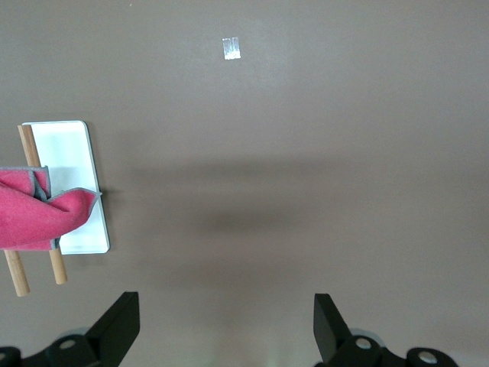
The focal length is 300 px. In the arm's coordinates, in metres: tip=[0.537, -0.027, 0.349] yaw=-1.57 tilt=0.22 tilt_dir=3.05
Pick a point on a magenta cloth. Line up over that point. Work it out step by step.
Magenta cloth: at (34, 218)
Going straight down, the gripper lands at: (245, 160)
Error right in the picture ≈ -0.269 m
Error up in the picture ≈ -0.041 m
Picture right, in the arm's axes = (cos(yaw), sin(yaw)) = (cos(-1.57), sin(-1.57)) = (0.001, -1.000)
Picture up, in the arm's axes = (-sin(yaw), cos(yaw)) = (1.000, 0.001)
Move = error right × picture right + error up × picture up = -0.269 × (0.001, -1.000) + (-0.041) × (1.000, 0.001) = (-0.041, 0.269) m
Goal = tip + move = (0.537, -0.027) + (-0.041, 0.269) = (0.496, 0.242) m
Length of the move = √((-0.041)² + 0.269²) = 0.272 m
Lined up before the move (within 0.02 m)? 0.272 ≥ 0.02, so no
